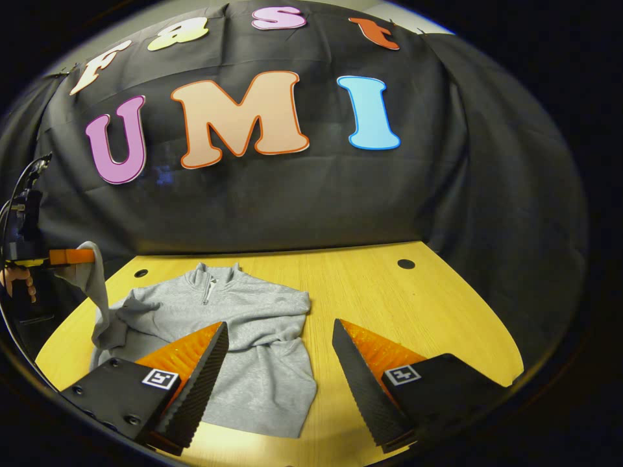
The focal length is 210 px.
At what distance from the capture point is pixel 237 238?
0.65 m

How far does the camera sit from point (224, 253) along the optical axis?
2.229 feet

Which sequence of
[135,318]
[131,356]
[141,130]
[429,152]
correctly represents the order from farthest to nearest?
1. [429,152]
2. [141,130]
3. [135,318]
4. [131,356]

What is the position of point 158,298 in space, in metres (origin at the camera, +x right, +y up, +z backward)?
(-0.404, -0.198, -0.421)

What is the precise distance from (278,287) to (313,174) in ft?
1.22

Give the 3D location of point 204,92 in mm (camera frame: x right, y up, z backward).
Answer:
(-289, 479, -413)

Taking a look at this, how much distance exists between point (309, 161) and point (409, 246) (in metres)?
0.47

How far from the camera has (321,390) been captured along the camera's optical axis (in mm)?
232

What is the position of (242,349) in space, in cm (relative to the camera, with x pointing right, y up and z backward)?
(-11.5, -23.8, -30.4)

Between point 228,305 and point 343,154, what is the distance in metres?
0.56

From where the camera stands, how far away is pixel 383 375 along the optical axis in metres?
0.07

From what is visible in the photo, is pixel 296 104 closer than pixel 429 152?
Yes

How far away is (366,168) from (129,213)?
0.82 metres

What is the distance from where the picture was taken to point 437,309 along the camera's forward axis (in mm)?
389

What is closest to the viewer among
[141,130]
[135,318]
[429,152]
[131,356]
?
[131,356]

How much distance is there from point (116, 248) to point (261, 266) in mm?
624

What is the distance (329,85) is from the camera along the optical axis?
48.8 centimetres

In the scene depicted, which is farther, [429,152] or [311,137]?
[429,152]

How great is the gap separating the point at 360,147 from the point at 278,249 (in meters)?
0.46

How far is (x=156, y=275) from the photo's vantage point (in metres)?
0.53

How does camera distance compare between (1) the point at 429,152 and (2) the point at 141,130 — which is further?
(1) the point at 429,152

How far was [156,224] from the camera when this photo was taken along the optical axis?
1.885ft

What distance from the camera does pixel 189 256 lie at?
66.0 centimetres
